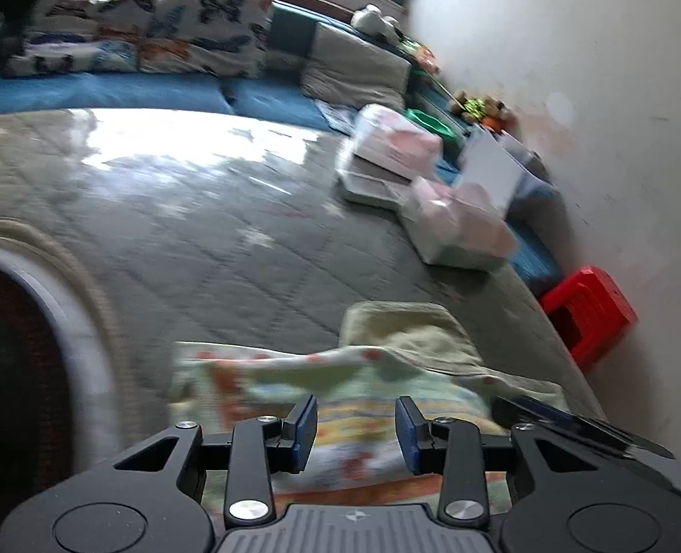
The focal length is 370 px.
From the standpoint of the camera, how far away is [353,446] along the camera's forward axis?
0.17m

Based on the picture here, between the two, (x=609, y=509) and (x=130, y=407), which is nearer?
(x=609, y=509)

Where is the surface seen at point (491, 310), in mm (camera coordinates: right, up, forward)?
(160, -34, 369)

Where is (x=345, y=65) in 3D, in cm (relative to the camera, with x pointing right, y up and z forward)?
(1.5, 108.6, 167.5)

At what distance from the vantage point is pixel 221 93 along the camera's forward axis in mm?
1256

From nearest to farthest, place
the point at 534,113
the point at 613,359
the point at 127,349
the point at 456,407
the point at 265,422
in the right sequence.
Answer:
1. the point at 265,422
2. the point at 127,349
3. the point at 456,407
4. the point at 613,359
5. the point at 534,113

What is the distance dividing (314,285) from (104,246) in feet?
0.52

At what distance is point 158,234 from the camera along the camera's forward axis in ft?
0.80

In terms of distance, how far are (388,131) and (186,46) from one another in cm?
134.6

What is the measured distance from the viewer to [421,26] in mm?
2177

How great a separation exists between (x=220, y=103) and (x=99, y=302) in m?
1.23

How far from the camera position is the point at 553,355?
1.211 feet

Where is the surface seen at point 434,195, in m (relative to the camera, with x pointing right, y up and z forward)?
(0.093, 0.083, 0.360)

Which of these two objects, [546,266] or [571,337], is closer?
[571,337]

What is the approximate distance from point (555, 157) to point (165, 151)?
1749mm

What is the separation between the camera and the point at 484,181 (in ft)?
1.24

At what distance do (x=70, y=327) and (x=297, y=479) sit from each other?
0.15m

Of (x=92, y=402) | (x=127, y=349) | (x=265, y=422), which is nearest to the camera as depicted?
(x=265, y=422)

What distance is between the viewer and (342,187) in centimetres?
38.8

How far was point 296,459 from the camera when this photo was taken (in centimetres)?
9.4

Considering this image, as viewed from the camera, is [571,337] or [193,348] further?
[571,337]

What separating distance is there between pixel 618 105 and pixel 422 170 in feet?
4.87

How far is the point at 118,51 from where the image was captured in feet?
3.52
